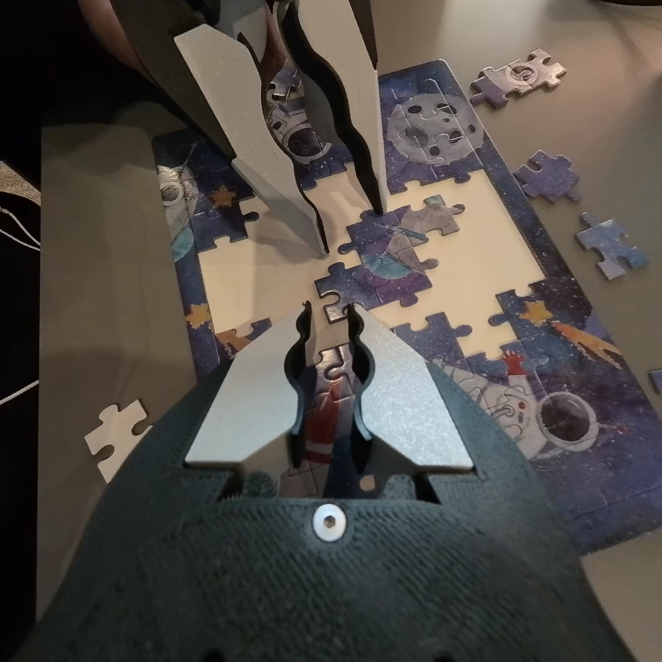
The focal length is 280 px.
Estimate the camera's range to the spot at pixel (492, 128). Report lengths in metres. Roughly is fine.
0.19 m
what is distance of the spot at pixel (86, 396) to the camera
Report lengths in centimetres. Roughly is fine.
15 cm
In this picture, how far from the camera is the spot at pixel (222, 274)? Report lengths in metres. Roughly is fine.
0.16 m
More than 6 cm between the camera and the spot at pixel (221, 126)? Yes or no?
yes
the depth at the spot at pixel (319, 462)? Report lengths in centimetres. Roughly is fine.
14 cm
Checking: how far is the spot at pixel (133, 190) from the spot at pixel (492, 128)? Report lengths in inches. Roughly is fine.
10 in
